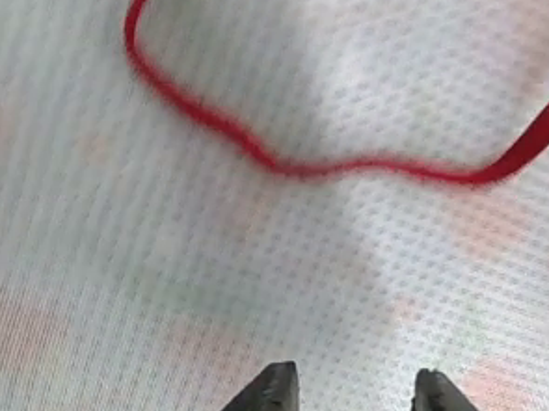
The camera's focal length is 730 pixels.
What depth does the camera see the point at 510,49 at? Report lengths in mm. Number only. 149
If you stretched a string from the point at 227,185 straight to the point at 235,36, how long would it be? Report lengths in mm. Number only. 29
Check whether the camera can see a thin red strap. yes
